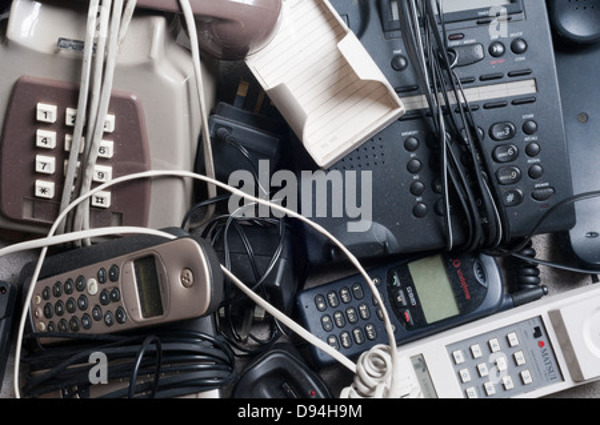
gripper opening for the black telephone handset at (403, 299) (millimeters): 53
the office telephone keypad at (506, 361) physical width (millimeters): 43
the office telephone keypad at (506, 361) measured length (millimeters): 63
